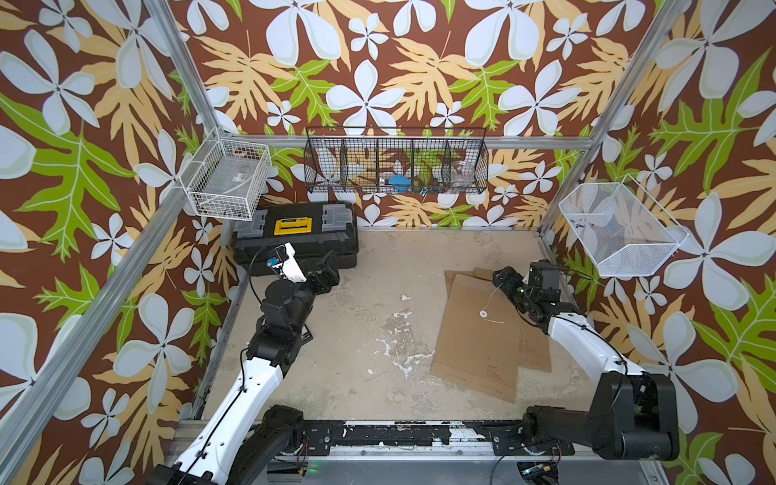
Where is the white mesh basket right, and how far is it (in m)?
(605, 216), 0.905 m
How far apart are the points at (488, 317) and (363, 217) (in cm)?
62.0
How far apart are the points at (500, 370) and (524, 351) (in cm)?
10.5
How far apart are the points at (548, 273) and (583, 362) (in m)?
0.212
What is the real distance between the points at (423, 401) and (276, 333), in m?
0.466
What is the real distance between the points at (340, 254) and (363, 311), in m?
0.206
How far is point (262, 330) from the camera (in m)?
0.582
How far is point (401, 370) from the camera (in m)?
0.869
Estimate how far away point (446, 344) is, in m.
0.925
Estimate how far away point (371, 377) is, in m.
0.860
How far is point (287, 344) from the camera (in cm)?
55.4
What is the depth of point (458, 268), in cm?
110.5
